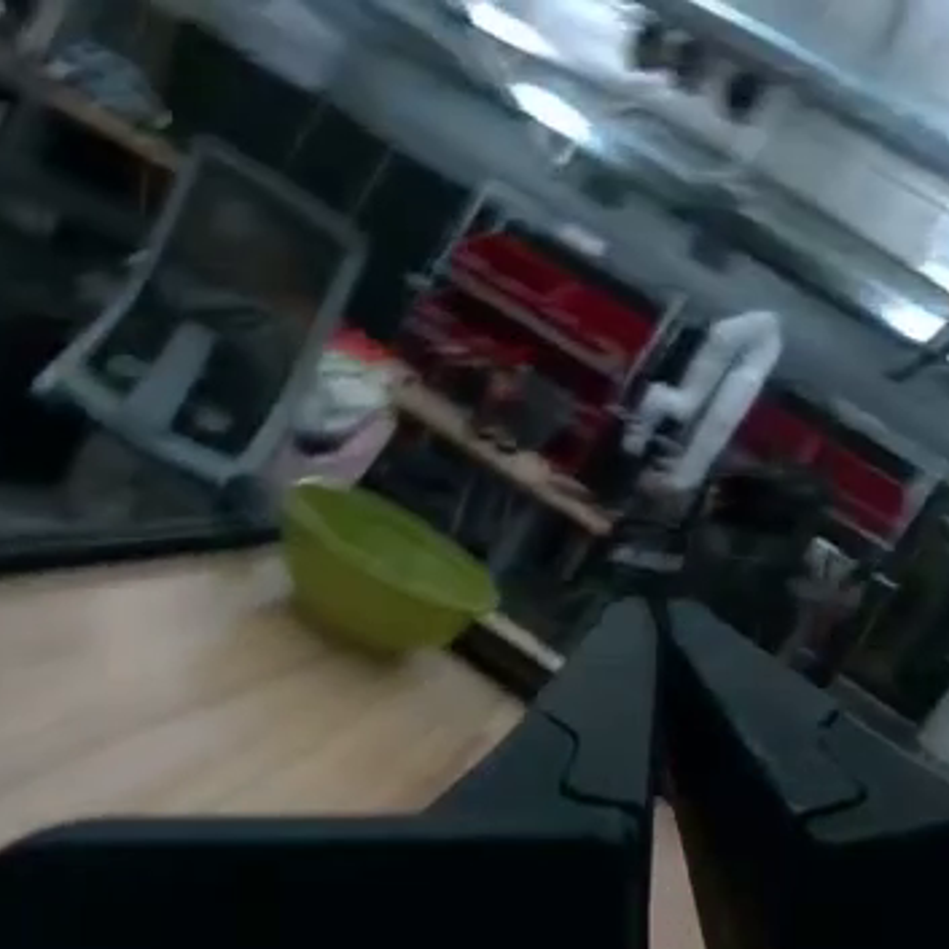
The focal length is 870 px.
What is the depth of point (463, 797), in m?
0.061
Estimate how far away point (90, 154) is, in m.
3.297
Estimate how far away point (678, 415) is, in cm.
271.0
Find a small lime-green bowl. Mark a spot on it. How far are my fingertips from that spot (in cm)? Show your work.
Where the fingertips would meet: pixel (668, 644), depth ≈ 11.0 cm
Small lime-green bowl: pixel (393, 587), depth ≈ 63.5 cm
Forward = object depth - fingertip depth = 63.5 - 11.0 = 52.5 cm
Right of the fingertips ≈ -15.1 cm
Down from the fingertips ≈ 5.0 cm
Total distance = sqrt(forward^2 + right^2 + down^2) = sqrt(52.5^2 + (-15.1)^2 + 5.0^2) = 54.9 cm
